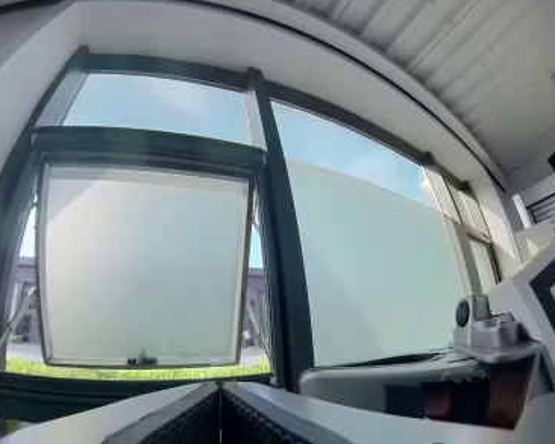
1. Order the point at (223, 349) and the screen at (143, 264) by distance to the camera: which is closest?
the screen at (143, 264)
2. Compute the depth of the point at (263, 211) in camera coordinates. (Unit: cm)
79.3 cm
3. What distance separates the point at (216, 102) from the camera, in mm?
1138 mm
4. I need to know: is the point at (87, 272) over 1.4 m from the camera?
no
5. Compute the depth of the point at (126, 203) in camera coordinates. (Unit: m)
0.721 m
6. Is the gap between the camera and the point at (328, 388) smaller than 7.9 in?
yes
